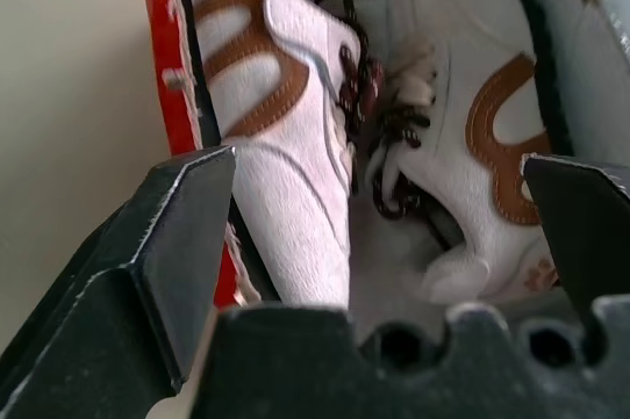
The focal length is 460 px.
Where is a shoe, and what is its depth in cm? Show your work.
Pixel: (462, 122)
Endpoints: (381, 123), (540, 114)
Apparent span = sqrt((540 - 381)^2 + (123 - 114)^2) = 159 px
Physical span: about 5.8 cm
Depth = focal length * physical span / apparent span = 460 * 5.8 / 159 = 16.8 cm
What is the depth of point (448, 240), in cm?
16.7
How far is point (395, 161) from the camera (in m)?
0.163
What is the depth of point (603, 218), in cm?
7.5
